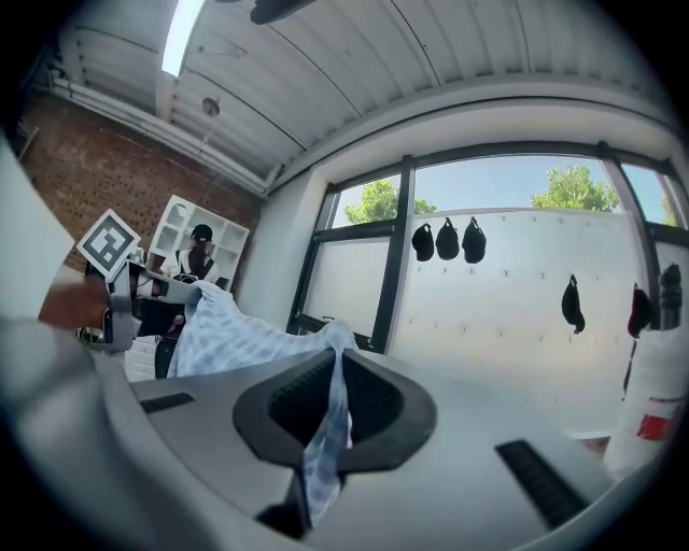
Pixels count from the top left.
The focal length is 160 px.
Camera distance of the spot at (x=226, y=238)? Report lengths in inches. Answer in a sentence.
The spot at (x=226, y=238) is at a depth of 67.8 inches.
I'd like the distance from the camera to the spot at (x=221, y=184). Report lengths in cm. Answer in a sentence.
The camera sees the spot at (x=221, y=184) at a depth of 173.1 centimetres.
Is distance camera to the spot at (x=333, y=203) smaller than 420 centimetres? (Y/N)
Y
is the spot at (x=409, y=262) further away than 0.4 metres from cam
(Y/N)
Y
